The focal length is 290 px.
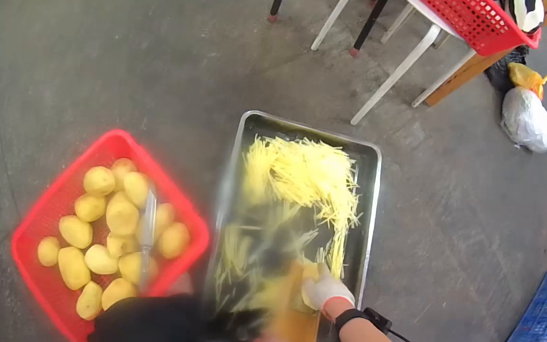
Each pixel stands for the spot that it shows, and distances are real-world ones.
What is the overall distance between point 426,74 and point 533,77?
1.880 ft

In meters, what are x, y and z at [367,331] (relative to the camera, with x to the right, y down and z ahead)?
(0.135, 0.241, 0.368)

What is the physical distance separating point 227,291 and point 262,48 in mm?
649

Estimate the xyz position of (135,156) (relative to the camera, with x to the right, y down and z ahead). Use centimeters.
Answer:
(-28.5, -2.9, 54.5)

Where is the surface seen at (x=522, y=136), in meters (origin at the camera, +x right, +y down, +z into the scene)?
(1.047, -0.151, 0.880)

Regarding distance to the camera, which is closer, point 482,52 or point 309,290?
point 482,52

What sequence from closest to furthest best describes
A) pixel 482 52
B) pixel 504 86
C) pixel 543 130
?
pixel 482 52
pixel 543 130
pixel 504 86

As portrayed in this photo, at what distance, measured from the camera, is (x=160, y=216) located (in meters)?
0.552

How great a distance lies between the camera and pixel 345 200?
2.302 ft

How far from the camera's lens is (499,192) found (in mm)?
854

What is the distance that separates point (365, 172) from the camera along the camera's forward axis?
2.409 ft

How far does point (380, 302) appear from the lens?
682 mm

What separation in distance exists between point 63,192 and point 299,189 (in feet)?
1.733

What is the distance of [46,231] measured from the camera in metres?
0.454

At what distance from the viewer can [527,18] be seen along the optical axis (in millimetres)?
265

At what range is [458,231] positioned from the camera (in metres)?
0.762

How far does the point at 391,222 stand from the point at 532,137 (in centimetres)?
83.2

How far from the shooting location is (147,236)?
0.533 meters

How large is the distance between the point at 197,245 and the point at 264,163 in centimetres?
25.4

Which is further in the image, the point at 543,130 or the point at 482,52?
the point at 543,130

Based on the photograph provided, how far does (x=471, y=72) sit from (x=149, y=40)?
91.8 cm

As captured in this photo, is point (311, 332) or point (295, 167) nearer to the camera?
point (311, 332)

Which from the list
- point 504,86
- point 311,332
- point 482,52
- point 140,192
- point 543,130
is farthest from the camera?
point 504,86
